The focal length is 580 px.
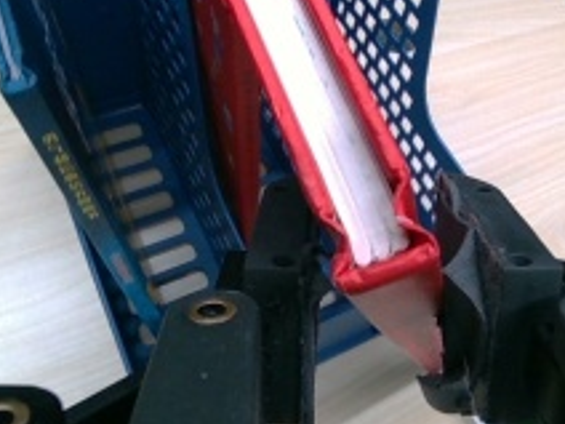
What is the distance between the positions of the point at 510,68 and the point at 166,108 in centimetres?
36.7

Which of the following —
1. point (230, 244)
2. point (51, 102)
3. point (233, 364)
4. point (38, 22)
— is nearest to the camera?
point (233, 364)

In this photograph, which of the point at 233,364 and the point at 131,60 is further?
the point at 131,60

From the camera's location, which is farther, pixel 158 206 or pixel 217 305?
pixel 158 206

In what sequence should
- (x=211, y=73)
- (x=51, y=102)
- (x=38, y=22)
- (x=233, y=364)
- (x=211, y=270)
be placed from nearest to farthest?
(x=233, y=364) < (x=51, y=102) < (x=38, y=22) < (x=211, y=73) < (x=211, y=270)

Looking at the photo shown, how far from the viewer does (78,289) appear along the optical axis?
1.373 feet

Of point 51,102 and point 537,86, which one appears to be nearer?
point 51,102

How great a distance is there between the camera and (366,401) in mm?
402

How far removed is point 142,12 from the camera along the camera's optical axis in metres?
0.39

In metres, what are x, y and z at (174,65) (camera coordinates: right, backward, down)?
(-0.065, -0.358, -0.090)

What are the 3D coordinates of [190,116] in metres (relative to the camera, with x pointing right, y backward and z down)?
(-0.056, -0.364, -0.060)

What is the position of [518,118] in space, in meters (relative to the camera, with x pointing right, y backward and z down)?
(0.232, -0.550, -0.092)

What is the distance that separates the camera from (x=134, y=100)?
0.49m

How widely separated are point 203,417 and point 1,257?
414mm

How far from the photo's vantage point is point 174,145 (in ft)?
1.45

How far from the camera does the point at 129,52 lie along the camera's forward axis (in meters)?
0.44

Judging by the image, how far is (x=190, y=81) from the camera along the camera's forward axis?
0.34 meters

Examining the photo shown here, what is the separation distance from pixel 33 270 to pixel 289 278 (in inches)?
15.25

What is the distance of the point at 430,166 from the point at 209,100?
0.612 ft

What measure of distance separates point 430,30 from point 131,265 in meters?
0.26

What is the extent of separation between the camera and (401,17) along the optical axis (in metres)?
0.40

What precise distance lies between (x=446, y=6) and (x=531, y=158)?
0.20 m

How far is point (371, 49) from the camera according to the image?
45.7 centimetres
